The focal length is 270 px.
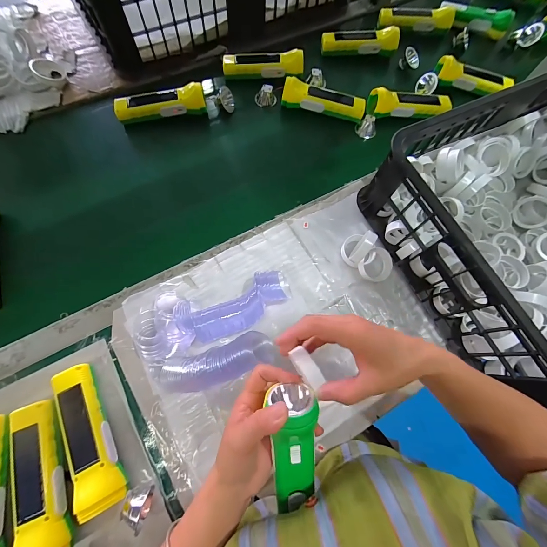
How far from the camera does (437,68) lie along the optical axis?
593 millimetres

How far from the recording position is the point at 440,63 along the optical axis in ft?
1.92

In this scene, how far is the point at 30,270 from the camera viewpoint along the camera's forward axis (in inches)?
17.84

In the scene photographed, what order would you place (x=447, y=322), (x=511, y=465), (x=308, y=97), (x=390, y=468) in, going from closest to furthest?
1. (x=390, y=468)
2. (x=511, y=465)
3. (x=447, y=322)
4. (x=308, y=97)

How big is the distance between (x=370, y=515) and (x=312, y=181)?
0.60m

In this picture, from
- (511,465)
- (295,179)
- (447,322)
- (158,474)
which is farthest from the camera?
(295,179)

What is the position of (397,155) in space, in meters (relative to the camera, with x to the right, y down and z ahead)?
(0.163, -0.154, 0.357)

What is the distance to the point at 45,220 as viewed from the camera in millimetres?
478

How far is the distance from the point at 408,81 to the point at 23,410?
917 mm

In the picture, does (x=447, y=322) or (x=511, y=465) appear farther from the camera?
(x=447, y=322)

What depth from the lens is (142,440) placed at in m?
0.35

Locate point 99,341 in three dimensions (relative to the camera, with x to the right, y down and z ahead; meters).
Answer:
(-0.246, 0.096, 0.387)

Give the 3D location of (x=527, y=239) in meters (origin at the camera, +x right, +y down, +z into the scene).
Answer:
(0.447, -0.059, 0.479)

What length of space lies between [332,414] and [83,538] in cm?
32.5

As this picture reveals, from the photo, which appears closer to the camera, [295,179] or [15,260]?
[15,260]

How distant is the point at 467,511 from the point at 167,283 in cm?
40.6

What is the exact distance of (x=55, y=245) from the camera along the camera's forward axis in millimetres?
478

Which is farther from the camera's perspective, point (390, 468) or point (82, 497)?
point (82, 497)

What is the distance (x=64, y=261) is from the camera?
486 millimetres

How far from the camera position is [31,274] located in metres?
0.45

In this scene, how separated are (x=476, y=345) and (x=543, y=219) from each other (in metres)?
0.26

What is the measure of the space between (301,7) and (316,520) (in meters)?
0.91

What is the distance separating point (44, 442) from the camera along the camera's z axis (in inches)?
12.48
